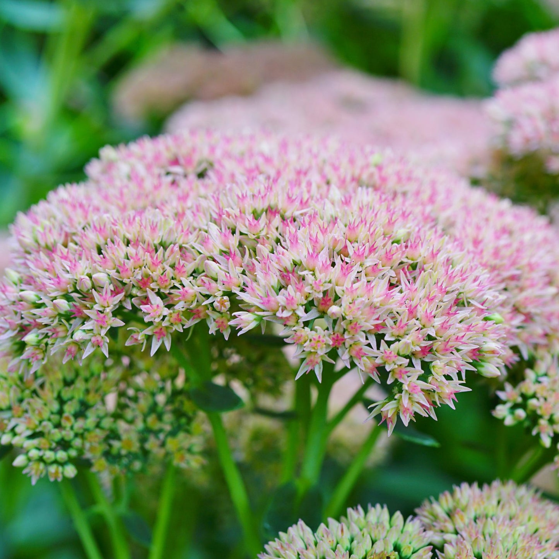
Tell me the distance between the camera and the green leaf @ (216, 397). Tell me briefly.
10.1 inches, roughly.
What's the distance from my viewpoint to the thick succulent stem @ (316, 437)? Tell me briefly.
Somewhere near 10.4 inches.
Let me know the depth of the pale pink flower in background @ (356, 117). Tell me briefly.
Estimated at 18.0 inches.
